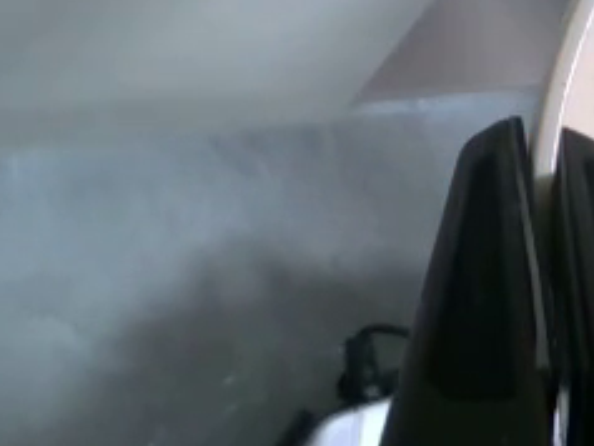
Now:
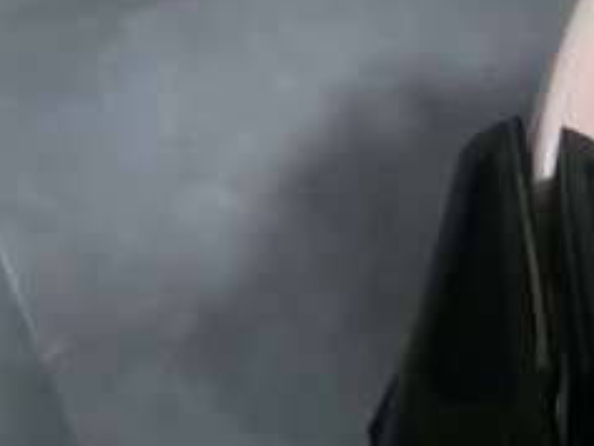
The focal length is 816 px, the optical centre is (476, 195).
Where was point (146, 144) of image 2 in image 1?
[1, 272]
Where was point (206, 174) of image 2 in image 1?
[54, 310]
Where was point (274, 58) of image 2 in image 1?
[146, 216]
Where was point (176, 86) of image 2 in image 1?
[46, 224]
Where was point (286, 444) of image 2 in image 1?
out of view
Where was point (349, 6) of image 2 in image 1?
[224, 184]
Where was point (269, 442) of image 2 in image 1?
out of view
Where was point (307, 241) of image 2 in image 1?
[139, 390]
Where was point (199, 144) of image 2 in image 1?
[54, 281]
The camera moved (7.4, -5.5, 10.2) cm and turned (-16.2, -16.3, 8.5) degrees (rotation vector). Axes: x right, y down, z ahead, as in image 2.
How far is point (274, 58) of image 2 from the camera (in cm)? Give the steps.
Same point in image 1: (146, 216)
Lens distortion: small
Without the rotation = (146, 216) rotated by (16.2, 16.3, -8.5) degrees = (379, 17)
Shift in x = 379 - 274 = 105 px
Pixels from centre = 379 - 476 = -97 px
Depth = (focal length * move right - pixels from centre * move ahead) / shift = (816 * 7.4 - (-97) * 10.2) / 105 = (6038.4 - (-989.4)) / 105 = 7027.8 / 105 = 66.9 cm
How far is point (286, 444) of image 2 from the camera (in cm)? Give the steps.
Same point in image 1: out of view, so can't triangulate
Depth by eye ~ 70.1 cm
